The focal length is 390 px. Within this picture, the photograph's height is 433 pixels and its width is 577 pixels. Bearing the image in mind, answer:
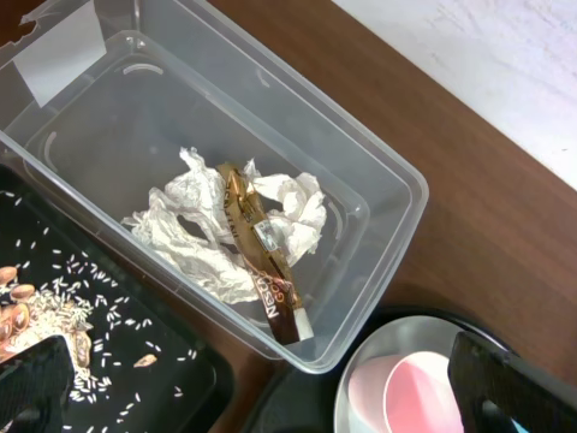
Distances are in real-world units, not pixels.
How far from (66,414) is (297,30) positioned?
458mm

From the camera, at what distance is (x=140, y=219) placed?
32.7cm

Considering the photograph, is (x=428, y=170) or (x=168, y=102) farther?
(x=428, y=170)

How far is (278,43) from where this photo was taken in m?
0.459

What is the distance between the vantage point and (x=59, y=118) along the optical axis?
34.9 centimetres

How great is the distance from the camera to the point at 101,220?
25.3 centimetres

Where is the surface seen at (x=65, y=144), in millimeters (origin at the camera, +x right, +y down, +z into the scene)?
(-204, -66, 344)

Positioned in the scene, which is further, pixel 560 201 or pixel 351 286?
pixel 560 201

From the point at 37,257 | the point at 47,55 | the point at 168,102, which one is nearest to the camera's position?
the point at 47,55

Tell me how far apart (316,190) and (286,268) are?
0.276 ft

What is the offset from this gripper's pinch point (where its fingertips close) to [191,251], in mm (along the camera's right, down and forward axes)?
(-77, -3, 238)

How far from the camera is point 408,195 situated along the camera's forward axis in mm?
334

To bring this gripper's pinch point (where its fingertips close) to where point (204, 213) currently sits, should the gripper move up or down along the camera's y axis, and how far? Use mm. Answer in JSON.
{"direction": "up", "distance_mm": 37}

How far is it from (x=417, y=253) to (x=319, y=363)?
219 mm

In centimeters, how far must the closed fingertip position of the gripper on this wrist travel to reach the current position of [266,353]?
26.5

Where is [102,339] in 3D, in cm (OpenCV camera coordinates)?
(-15.3, 10.2, 31.1)

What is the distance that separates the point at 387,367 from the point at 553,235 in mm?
327

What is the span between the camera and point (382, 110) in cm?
47.6

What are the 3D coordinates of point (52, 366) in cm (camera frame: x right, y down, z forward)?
(-5.3, 3.3, 8.3)

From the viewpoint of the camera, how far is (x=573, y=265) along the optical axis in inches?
19.56

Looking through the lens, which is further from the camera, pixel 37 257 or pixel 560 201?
pixel 560 201

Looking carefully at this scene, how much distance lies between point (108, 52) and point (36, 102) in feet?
0.302

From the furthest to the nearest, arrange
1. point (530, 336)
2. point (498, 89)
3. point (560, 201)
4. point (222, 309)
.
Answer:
1. point (560, 201)
2. point (498, 89)
3. point (530, 336)
4. point (222, 309)

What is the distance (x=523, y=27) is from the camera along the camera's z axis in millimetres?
416

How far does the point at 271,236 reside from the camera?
0.347 metres

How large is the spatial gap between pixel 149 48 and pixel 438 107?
1.151ft

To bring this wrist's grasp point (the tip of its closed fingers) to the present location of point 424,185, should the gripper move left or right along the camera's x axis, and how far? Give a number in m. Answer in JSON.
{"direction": "right", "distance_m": 0.118}
